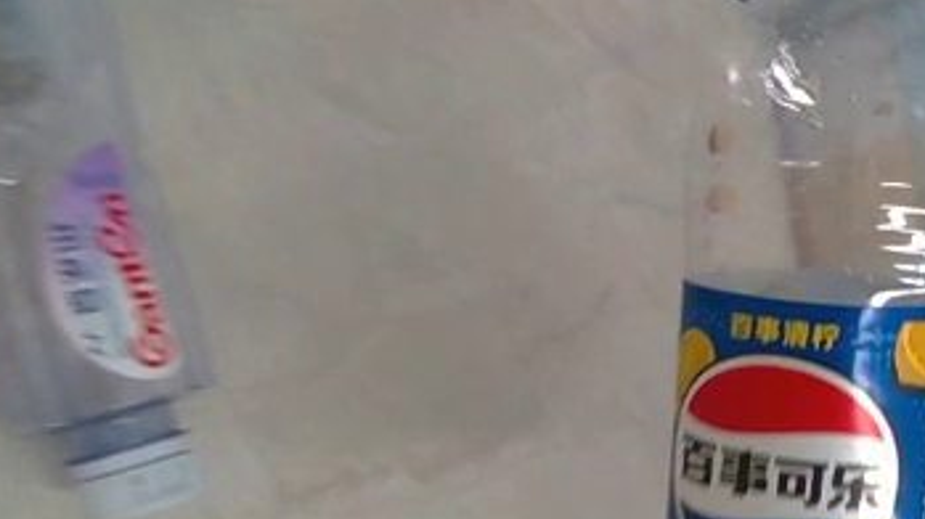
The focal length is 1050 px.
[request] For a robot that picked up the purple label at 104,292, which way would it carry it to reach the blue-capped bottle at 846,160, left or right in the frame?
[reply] Right
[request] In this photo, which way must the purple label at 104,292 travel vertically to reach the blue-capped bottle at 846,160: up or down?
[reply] Up
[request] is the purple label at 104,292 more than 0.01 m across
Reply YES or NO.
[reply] YES
